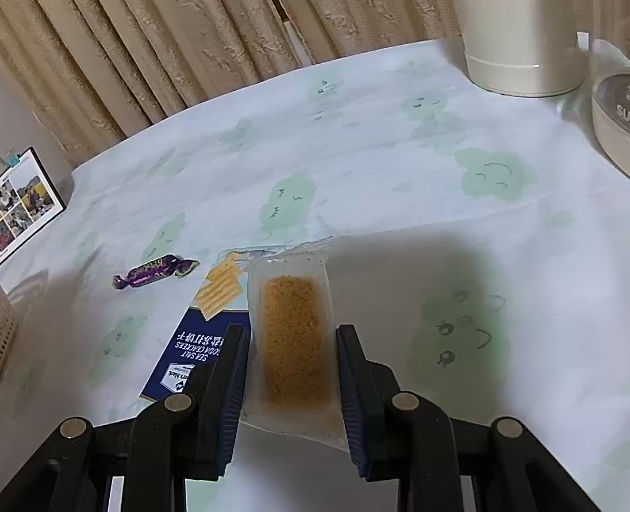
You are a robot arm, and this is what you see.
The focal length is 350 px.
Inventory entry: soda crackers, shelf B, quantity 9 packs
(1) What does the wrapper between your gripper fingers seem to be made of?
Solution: It seems to be made of clear, thin plastic.
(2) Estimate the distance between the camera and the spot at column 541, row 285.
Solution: About 0.141 m from the camera.
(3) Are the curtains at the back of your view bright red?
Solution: No, the curtains are a tan or beige colour.
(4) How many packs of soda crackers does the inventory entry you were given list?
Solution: The entry lists 9 packs of soda crackers.
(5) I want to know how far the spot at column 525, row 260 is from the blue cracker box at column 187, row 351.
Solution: The distance is about 0.179 m.
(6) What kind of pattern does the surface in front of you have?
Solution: It is a white covering printed with pale green blobs that have little drawn faces.
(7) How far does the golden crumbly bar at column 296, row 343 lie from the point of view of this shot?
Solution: Approximately 0.111 m.
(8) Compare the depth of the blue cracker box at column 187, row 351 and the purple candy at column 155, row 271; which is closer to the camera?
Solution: It's the blue cracker box.
